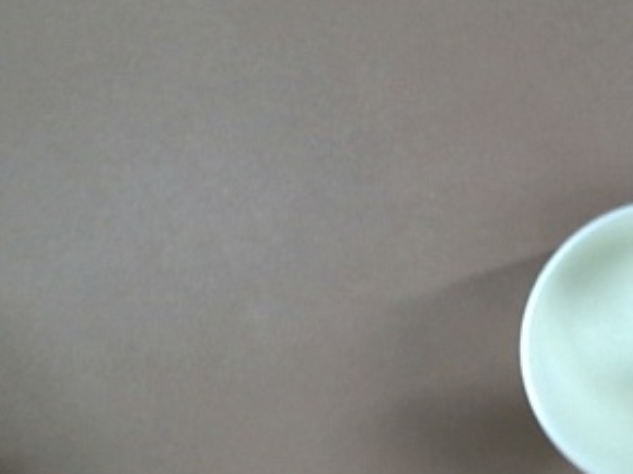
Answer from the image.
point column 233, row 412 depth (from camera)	30.7cm
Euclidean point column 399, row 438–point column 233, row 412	6.0cm
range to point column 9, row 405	32.4cm
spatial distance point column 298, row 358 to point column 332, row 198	5.8cm
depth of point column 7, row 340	32.3cm
